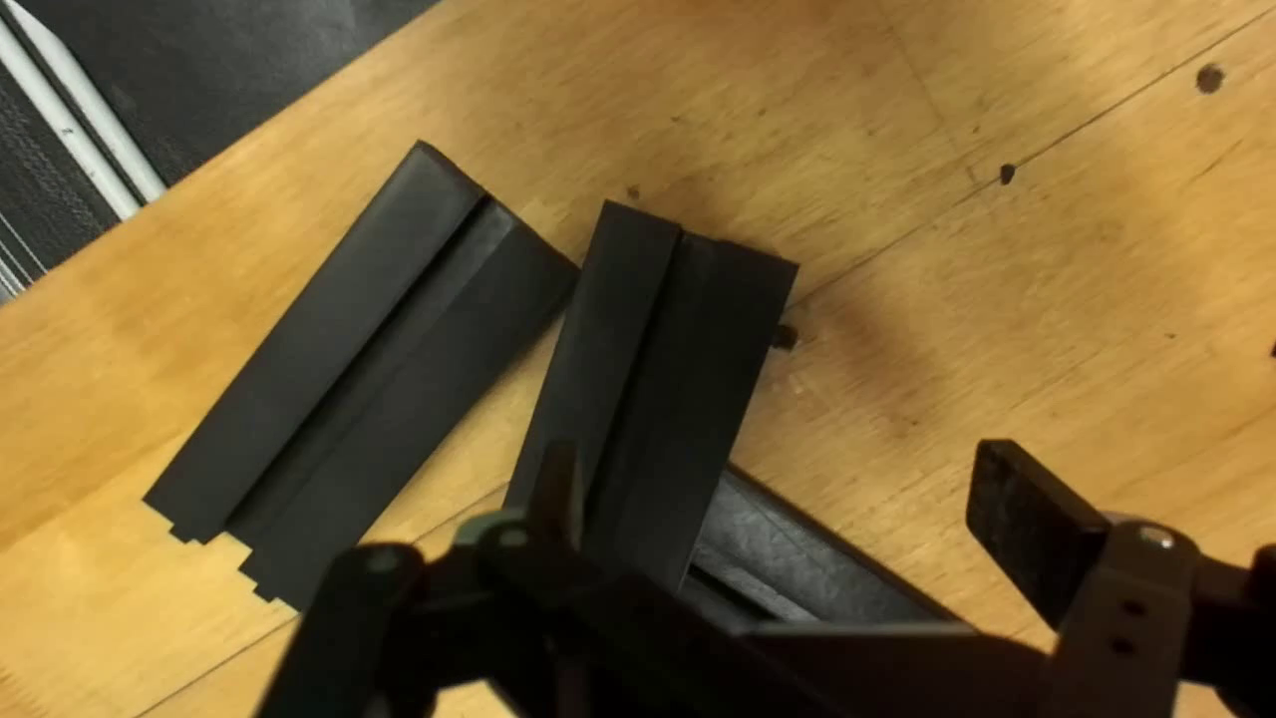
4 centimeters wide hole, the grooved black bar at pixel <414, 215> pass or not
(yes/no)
Yes
